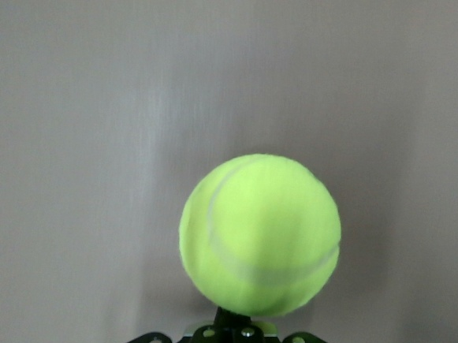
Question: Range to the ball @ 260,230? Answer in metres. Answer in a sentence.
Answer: Seen from the camera, the ball @ 260,230 lies at a depth of 0.110 metres.

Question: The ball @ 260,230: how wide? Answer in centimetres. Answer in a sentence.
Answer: A grasp on the ball @ 260,230 requires a jaw opening of about 6.3 centimetres.

